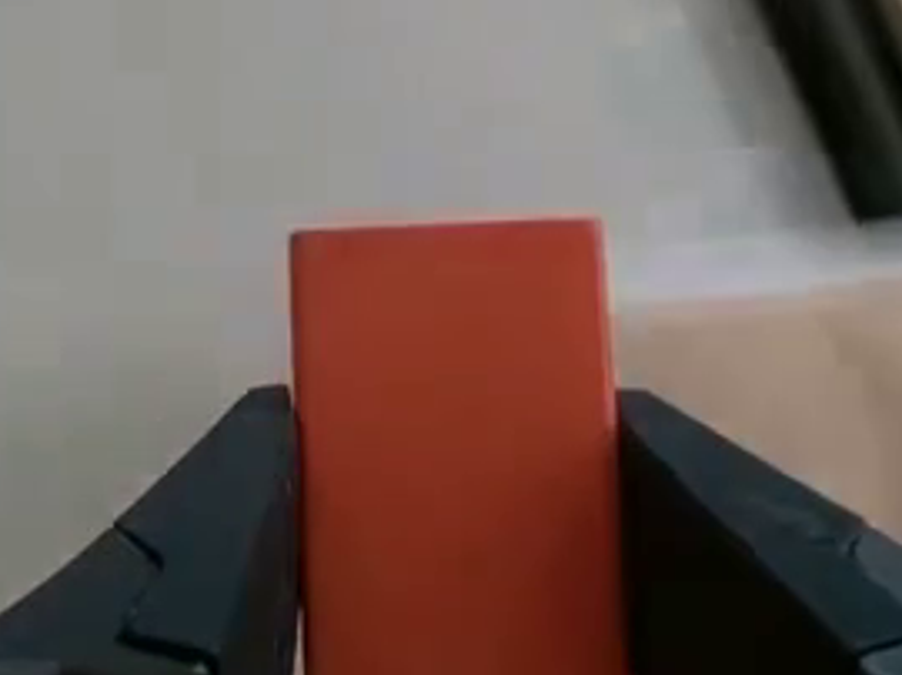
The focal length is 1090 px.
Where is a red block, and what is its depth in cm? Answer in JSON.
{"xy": [449, 459], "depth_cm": 9.0}
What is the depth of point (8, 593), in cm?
19.7
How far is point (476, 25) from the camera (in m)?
0.227
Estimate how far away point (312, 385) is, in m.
0.091
